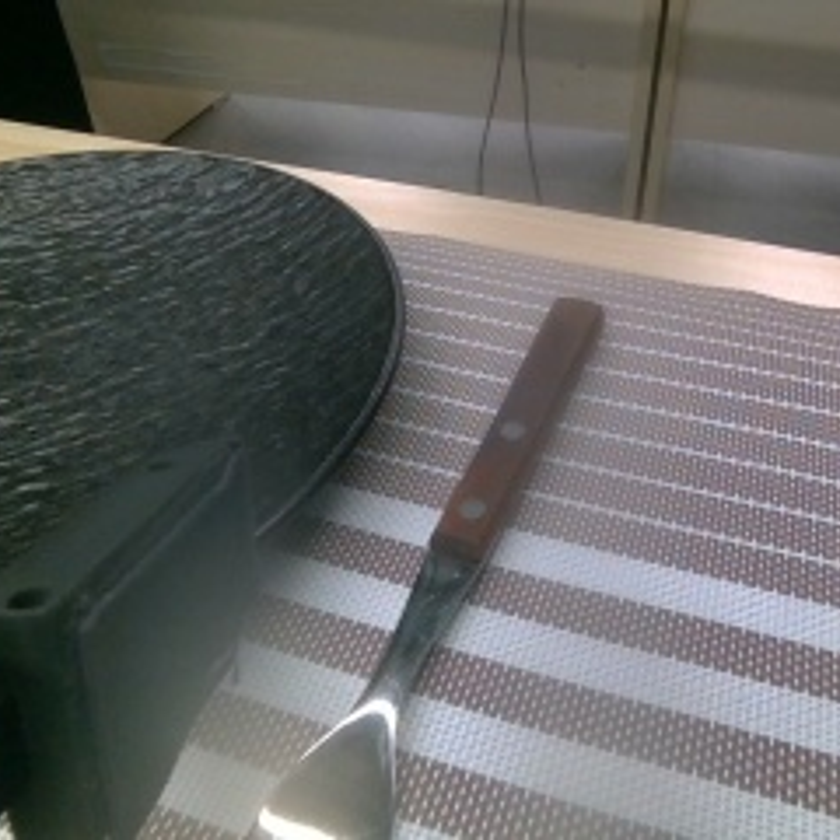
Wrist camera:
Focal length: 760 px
Input: open gripper how much for the wooden utensil handle, in m? Just the number.
Output: 0.014
Input: Please tell me whether the placemat or the wooden utensil handle is farther from the camera.
Output: wooden utensil handle
